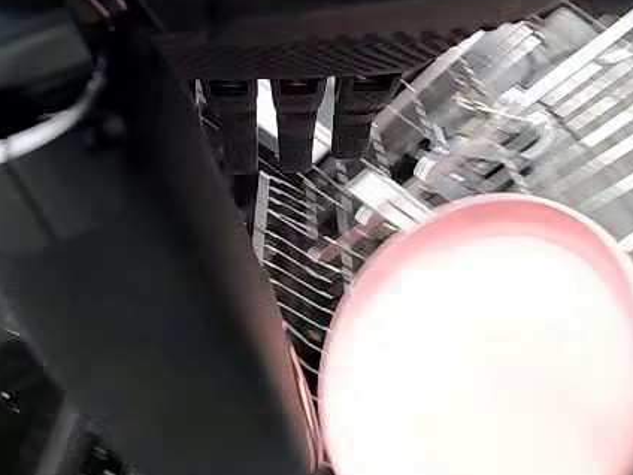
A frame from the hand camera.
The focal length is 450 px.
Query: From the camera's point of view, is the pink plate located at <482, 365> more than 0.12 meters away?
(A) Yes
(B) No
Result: (A) Yes
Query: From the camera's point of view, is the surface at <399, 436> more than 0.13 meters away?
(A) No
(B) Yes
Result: (B) Yes
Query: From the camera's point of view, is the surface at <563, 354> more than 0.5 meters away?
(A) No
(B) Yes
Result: (A) No
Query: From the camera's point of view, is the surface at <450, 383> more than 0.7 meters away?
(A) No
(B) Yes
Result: (A) No
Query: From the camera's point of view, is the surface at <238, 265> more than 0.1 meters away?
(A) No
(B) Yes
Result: (A) No
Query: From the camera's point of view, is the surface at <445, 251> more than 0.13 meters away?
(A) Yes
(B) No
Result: (A) Yes
